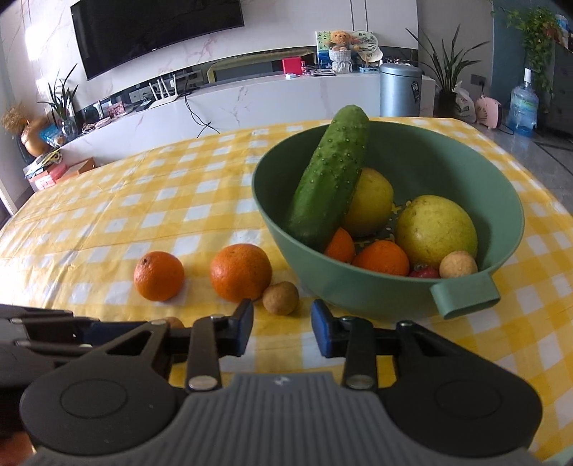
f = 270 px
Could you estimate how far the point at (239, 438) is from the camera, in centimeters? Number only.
3.9
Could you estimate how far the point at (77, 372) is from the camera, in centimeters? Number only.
4.7
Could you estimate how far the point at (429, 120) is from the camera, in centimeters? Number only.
44.4
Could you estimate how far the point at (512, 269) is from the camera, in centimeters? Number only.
18.1
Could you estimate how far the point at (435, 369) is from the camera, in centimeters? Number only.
5.6
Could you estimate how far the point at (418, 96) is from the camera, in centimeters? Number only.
121.4
